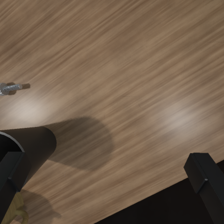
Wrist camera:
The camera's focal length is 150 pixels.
What's the distance from my viewpoint to the spot at (22, 102)?
293 millimeters
What's the distance from my viewpoint to the spot at (191, 202)?
628 millimeters
What's the distance from my viewpoint to the bolt at pixel (5, 89)?
277 millimeters
What's the distance from my viewpoint to the spot at (52, 123)?
290 millimeters
What's the distance from my viewpoint to the spot at (75, 16)?
269 millimeters
What's the distance from my viewpoint to the spot at (208, 138)?
265 millimeters
What is the distance between the camera and the spot at (195, 15)?
251 millimeters
